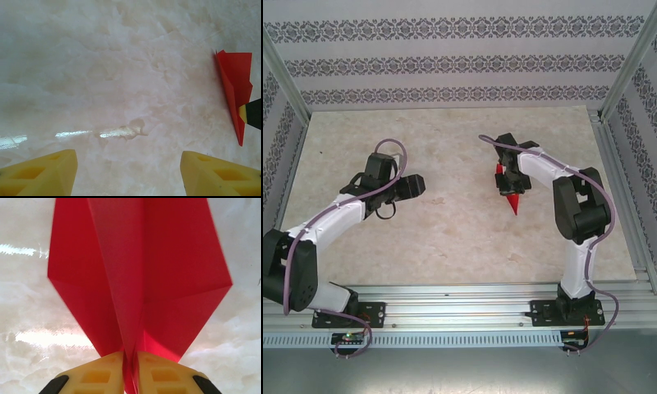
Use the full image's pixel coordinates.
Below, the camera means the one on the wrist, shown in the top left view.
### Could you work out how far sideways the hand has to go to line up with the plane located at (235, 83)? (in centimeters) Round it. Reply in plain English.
Relative to the jaws, the side-to-side position of the plane located at (235, 83) is 22 cm right.

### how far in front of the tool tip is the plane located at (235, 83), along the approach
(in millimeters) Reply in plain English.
The forward offset of the plane located at (235, 83) from the gripper's fingertips along the tool axis is 245 mm.

